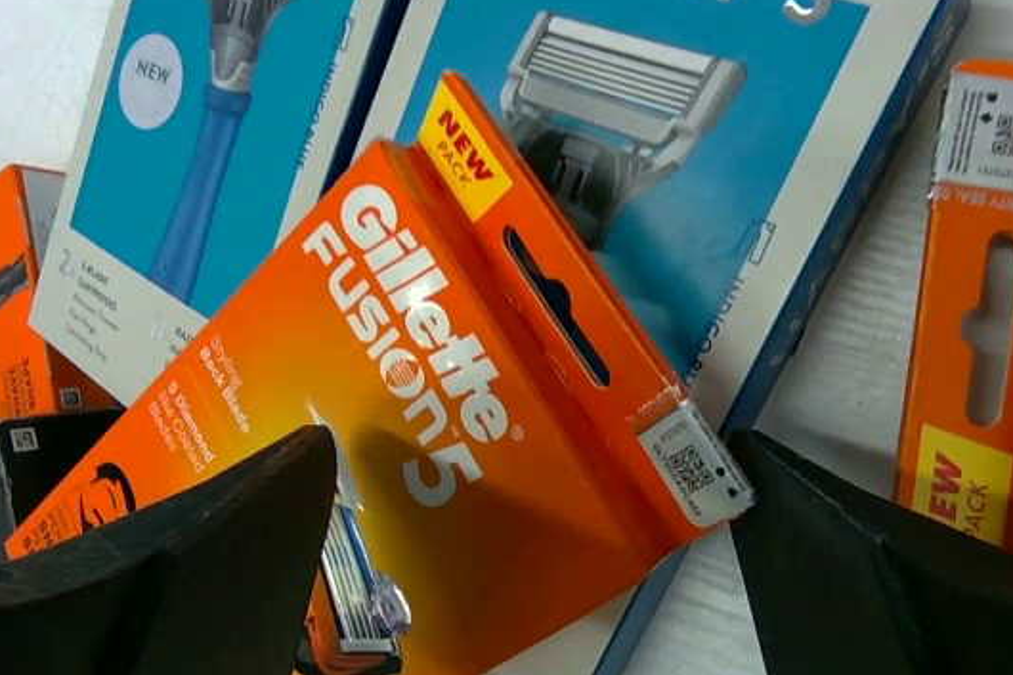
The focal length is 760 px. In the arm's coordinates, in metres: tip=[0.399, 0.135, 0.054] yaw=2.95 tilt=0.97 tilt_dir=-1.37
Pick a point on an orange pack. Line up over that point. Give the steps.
Orange pack: pixel (457, 341)
Going straight down, the gripper lands at: (514, 432)
Error right in the picture ≈ -0.006 m
Error up in the picture ≈ 0.018 m
Picture right, in the arm's axes = (cos(yaw), sin(yaw)) = (cos(2.95), sin(2.95)) = (-0.982, 0.190)
Picture up, in the arm's axes = (-sin(yaw), cos(yaw)) = (-0.190, -0.982)
Move = error right × picture right + error up × picture up = -0.006 × (-0.982, 0.190) + 0.018 × (-0.190, -0.982) = (0.002, -0.019) m
Goal = tip + move = (0.399, 0.135) + (0.002, -0.019) = (0.401, 0.116) m
Distance to move = √(0.002² + (-0.019)²) = 0.019 m
Lined up before the move (within 0.02 m)? 0.019 < 0.02, so yes
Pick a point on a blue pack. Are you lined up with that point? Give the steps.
Blue pack: pixel (687, 130)
Going straight down, the gripper lands at: (514, 432)
Error right in the picture ≈ 0.029 m
Error up in the picture ≈ 0.061 m
Picture right, in the arm's axes = (cos(yaw), sin(yaw)) = (cos(2.95), sin(2.95)) = (-0.982, 0.190)
Picture up, in the arm's axes = (-sin(yaw), cos(yaw)) = (-0.190, -0.982)
Move = error right × picture right + error up × picture up = 0.029 × (-0.982, 0.190) + 0.061 × (-0.190, -0.982) = (-0.040, -0.054) m
Goal = tip + move = (0.399, 0.135) + (-0.040, -0.054) = (0.359, 0.081) m
Distance to move = √((-0.040)² + (-0.054)²) = 0.067 m
Lined up (within 0.02 m)? 0.067 ≥ 0.02, so no
